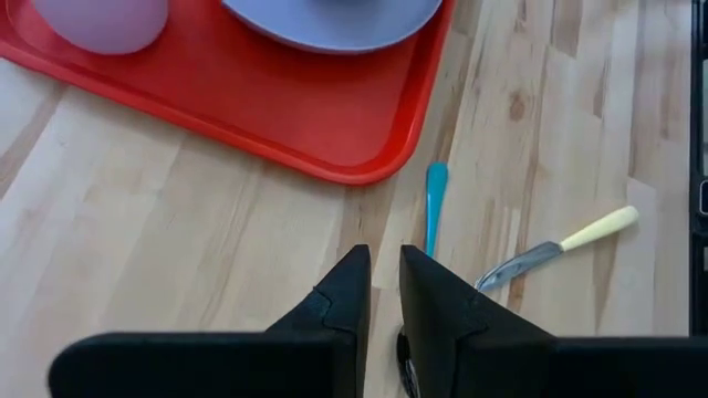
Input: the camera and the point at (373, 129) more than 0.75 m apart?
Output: no
